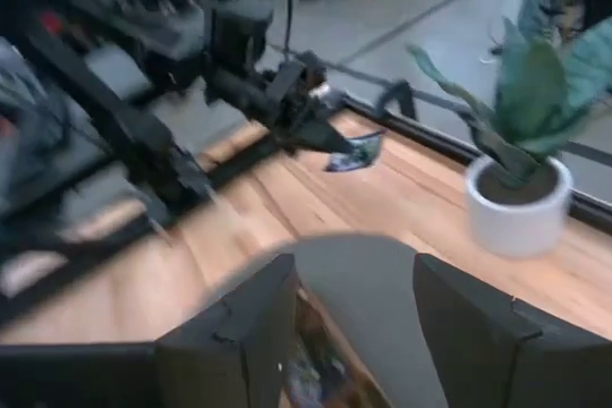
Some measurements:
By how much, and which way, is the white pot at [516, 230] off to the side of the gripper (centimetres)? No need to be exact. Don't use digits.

right: eighteen centimetres

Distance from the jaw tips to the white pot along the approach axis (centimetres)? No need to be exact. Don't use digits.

twenty-four centimetres

